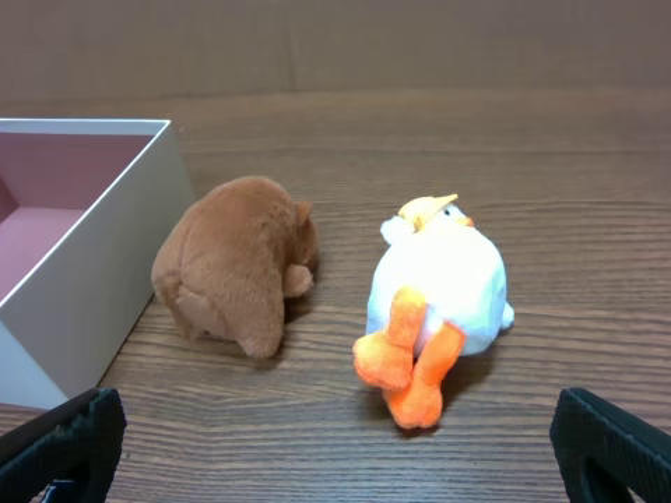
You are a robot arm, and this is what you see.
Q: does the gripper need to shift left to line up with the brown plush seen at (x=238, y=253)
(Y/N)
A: Y.
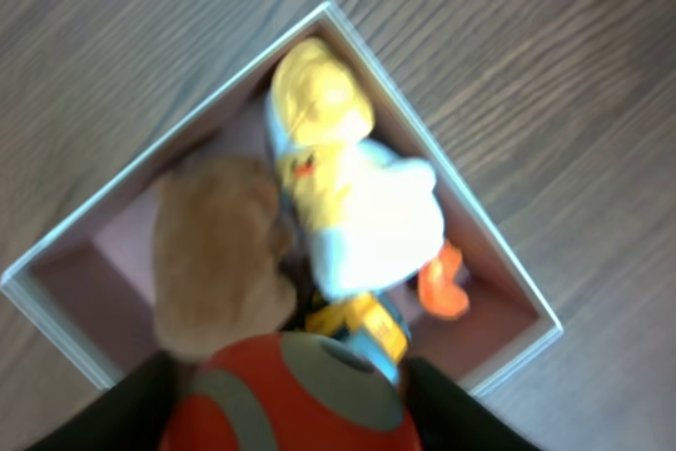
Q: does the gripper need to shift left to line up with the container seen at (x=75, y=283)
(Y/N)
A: Y.
